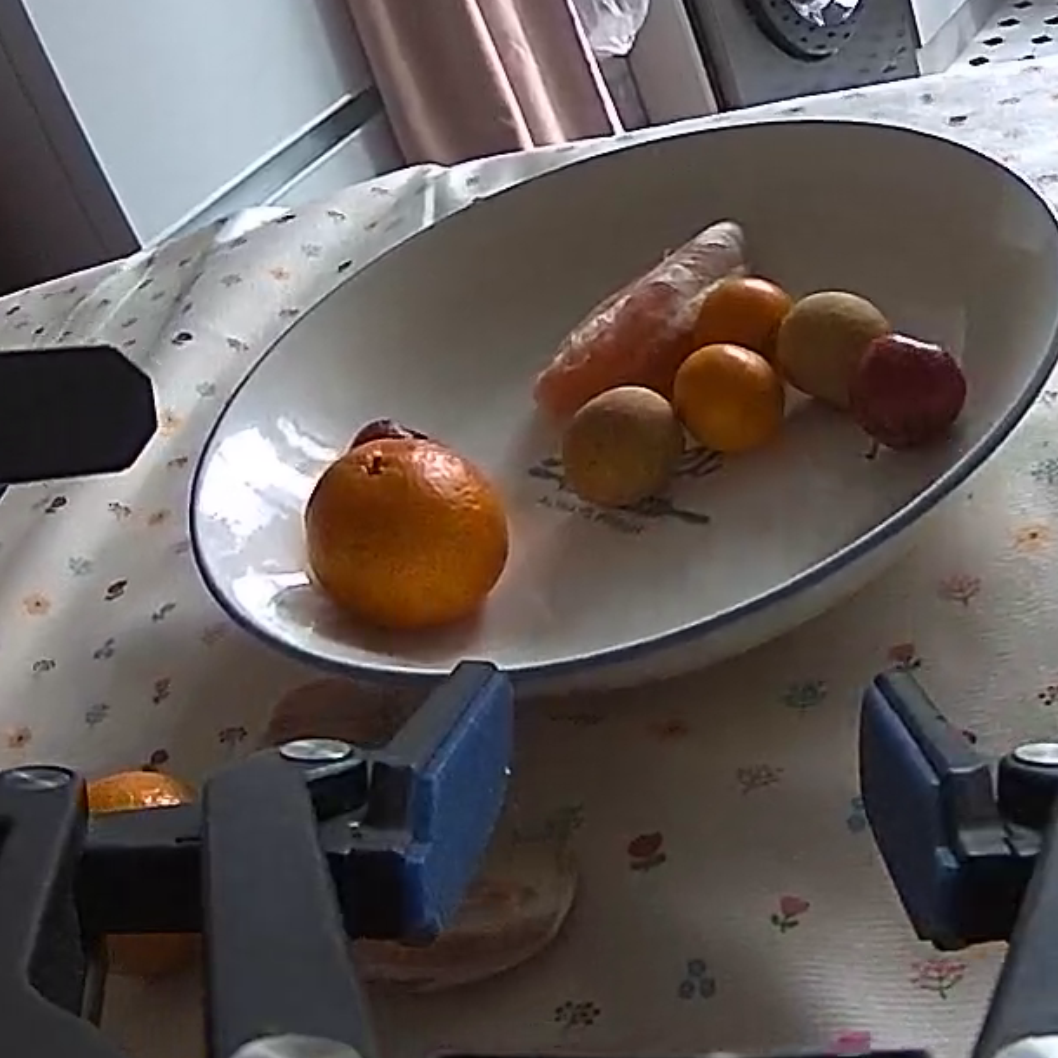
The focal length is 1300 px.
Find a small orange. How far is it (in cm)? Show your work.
Pixel: (405, 522)
Endpoints: (306, 534), (508, 534)
Apparent span = 508 - 306 = 202 px
Physical span ≈ 4.3 cm
Depth = focal length · physical span / apparent span = 1300 · 4.3 / 202 = 27.7 cm
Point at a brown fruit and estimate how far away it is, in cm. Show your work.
Pixel: (820, 341)
Endpoints: (801, 389), (852, 296)
Apparent span = √((852 - 801)² + (389 - 296)²) = 106 px
Physical span ≈ 2.4 cm
Depth = focal length · physical span / apparent span = 1300 · 2.4 / 106 = 29.4 cm
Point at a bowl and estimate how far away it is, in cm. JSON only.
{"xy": [435, 341], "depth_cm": 35.0}
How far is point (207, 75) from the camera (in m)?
1.081
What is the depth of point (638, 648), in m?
0.202
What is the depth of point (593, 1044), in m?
0.184
